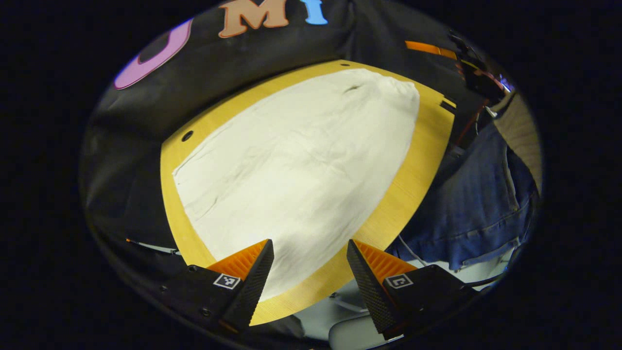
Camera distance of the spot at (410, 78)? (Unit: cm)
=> 56.4
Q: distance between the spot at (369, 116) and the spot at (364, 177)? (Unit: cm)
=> 17.2
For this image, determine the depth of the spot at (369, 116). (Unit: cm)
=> 29.6
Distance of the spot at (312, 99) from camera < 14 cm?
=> no
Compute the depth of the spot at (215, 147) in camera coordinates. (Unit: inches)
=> 10.8
